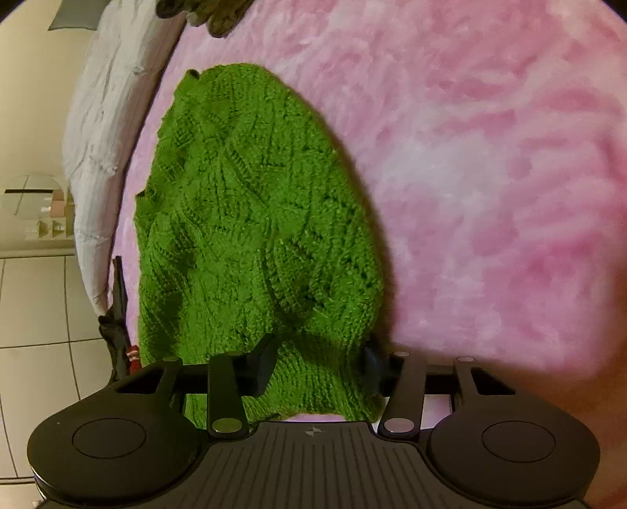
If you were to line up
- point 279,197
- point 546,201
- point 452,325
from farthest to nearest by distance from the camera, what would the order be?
point 279,197 → point 452,325 → point 546,201

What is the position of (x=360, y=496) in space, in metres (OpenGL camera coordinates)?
(0.008, -0.040, -0.041)

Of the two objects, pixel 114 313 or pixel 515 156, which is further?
pixel 114 313

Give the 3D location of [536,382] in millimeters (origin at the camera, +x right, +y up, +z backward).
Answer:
(80, -40, -78)

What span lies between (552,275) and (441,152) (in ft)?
0.217

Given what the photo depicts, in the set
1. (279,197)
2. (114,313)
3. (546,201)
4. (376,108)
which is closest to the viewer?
(546,201)

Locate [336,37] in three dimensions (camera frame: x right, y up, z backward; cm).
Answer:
(1.4, 15.1, -14.5)

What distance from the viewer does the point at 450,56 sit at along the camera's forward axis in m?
0.096

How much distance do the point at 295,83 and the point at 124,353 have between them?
2.359 ft

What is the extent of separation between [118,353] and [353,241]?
0.771 m

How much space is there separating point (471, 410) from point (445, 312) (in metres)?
0.053

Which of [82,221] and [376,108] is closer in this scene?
[376,108]

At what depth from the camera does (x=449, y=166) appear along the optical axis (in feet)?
0.344

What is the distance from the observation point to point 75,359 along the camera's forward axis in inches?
55.14

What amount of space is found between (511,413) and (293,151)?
148mm

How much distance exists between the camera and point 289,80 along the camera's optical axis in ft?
0.585

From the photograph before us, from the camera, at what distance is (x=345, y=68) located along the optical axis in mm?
142

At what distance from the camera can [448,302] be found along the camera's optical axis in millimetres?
107

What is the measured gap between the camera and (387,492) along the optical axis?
0.041m

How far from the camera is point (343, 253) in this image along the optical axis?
0.125 meters

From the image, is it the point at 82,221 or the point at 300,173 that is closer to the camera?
the point at 300,173

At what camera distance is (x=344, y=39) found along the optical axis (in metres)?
0.140

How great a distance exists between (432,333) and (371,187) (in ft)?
0.238
